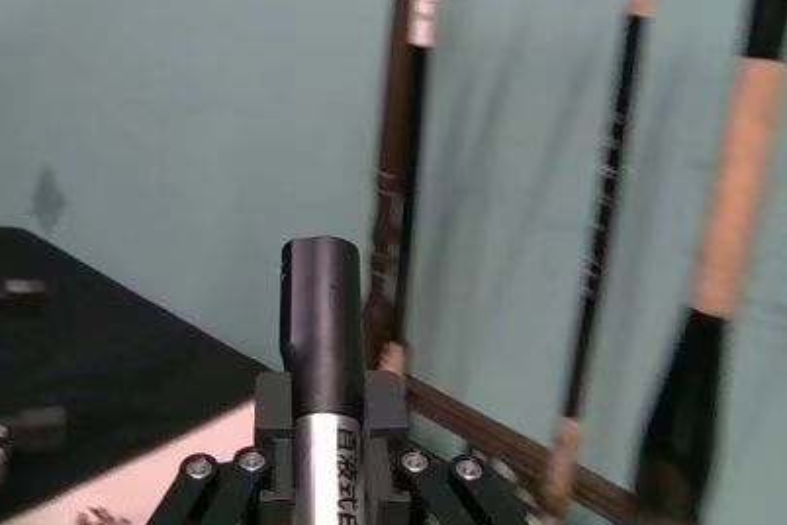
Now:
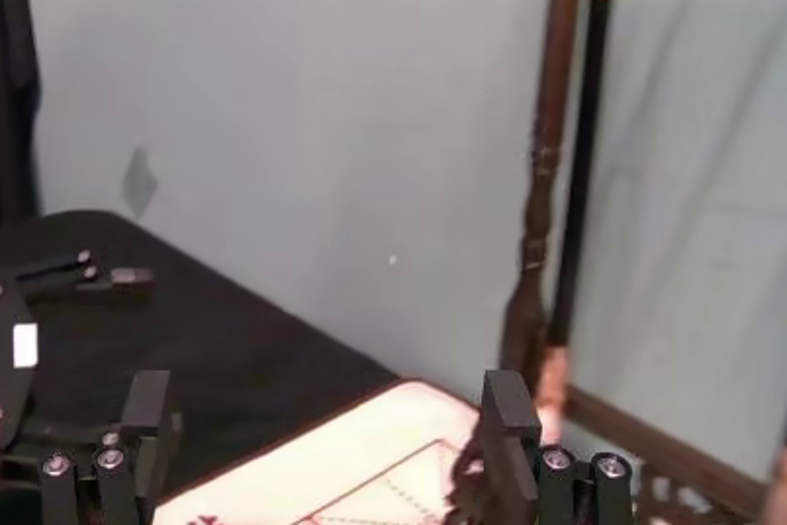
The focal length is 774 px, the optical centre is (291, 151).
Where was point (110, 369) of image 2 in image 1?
[13, 377]
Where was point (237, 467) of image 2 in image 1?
[129, 463]
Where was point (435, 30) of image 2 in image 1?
[314, 63]
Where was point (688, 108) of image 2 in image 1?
[518, 138]
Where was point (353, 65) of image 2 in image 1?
[244, 93]
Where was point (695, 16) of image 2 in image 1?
[522, 60]
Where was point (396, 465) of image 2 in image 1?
hidden
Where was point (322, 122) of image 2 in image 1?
[216, 144]
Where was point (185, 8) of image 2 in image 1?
[92, 35]
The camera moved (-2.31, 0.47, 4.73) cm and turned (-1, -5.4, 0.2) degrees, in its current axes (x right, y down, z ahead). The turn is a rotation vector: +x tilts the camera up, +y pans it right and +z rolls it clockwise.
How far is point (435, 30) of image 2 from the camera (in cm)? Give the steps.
In image 1: (314, 63)
Lens distortion: small
Corrected for the turn = (314, 63) rotated by (1, 5.4, -0.2) degrees = (387, 48)
Shift in x = 387 - 435 = -48 px
Pixels from centre = 387 - 291 = 96 px
Depth = (focal length * move right - pixels from centre * move ahead) / shift = (774 * (-2.31) - 96 * 4.73) / (-48) = (-1787.94 - 454.08) / (-48) = -2242.02 / (-48) = 46.7 cm
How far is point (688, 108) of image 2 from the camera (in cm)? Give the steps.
In image 1: (518, 138)
Lens distortion: small
Corrected for the turn = (518, 138) rotated by (1, 5.4, -0.2) degrees = (600, 123)
Shift in x = 600 - 688 = -88 px
Pixels from centre = 600 - 291 = 309 px
Depth = (focal length * move right - pixels from centre * move ahead) / shift = (774 * (-2.31) - 309 * 4.73) / (-88) = (-1787.94 - 1461.57) / (-88) = -3249.51 / (-88) = 36.9 cm
